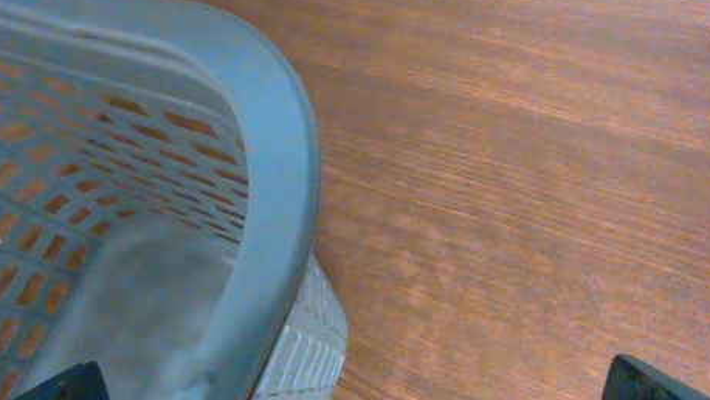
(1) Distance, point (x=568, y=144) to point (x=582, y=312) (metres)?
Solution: 0.135
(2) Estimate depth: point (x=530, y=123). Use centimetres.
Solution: 42.1
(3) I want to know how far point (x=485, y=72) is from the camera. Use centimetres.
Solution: 44.9
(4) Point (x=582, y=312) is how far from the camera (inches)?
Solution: 14.1
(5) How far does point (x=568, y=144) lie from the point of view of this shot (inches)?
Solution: 16.0
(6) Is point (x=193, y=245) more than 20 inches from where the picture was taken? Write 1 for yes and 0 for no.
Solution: 0
